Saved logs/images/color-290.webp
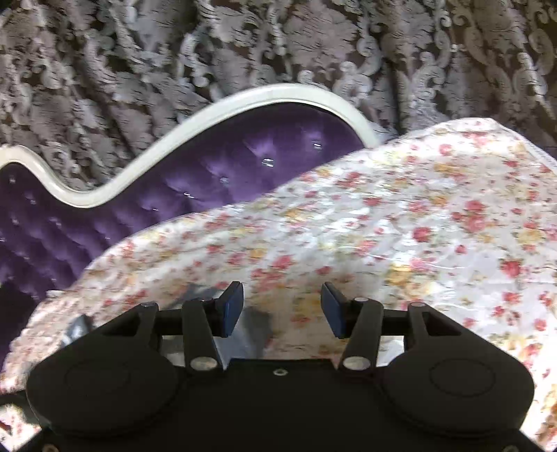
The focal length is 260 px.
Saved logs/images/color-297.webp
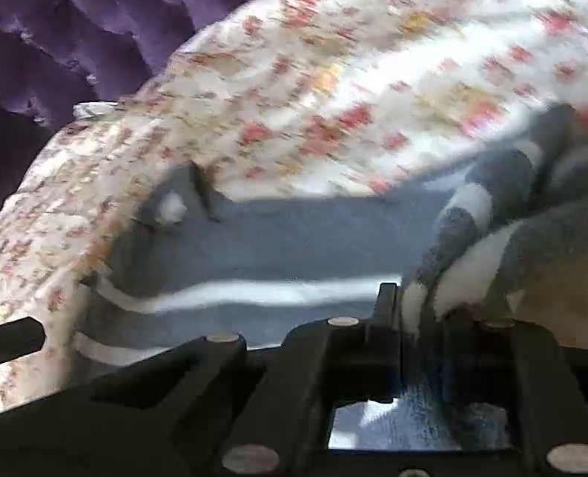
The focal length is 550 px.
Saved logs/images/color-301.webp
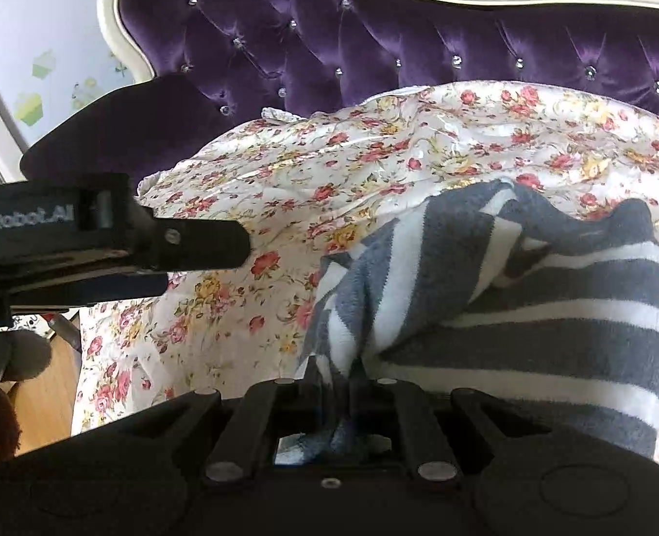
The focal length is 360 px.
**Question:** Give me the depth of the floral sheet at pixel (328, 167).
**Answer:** Depth: 36.1 centimetres.

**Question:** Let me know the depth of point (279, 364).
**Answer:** Maybe 20.5 centimetres.

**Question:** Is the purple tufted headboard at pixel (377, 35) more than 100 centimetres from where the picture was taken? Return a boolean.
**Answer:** False

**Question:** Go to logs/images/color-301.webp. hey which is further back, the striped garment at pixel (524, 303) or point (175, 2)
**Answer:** I'd go with point (175, 2).

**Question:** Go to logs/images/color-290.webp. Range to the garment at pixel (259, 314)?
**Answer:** 25.0 centimetres from the camera.

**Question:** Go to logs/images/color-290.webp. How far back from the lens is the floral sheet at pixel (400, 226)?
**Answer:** About 27.1 centimetres from the camera.

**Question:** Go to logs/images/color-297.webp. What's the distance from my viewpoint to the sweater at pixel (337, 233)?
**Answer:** It's roughly 27.6 centimetres from the lens.

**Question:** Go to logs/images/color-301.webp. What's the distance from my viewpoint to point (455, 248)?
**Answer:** It's roughly 13.2 centimetres from the lens.

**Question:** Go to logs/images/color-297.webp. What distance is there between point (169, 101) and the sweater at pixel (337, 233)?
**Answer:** Roughly 34.4 centimetres.

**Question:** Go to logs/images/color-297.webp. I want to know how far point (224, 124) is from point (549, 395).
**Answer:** Somewhere around 40.4 centimetres.

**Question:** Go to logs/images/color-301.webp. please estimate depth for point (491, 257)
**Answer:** The camera is 13.3 centimetres from point (491, 257).

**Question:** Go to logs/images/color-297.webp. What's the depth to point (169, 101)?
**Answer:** Roughly 55.2 centimetres.

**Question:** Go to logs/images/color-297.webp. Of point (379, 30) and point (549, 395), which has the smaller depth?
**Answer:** I'd say point (549, 395).

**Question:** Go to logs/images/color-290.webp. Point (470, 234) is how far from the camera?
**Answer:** Around 21.8 centimetres.

